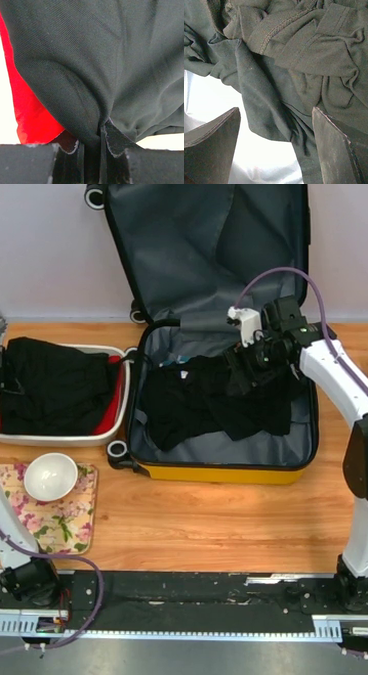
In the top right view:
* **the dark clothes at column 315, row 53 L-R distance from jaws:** 0.047 m to the right
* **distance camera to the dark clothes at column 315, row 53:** 0.174 m
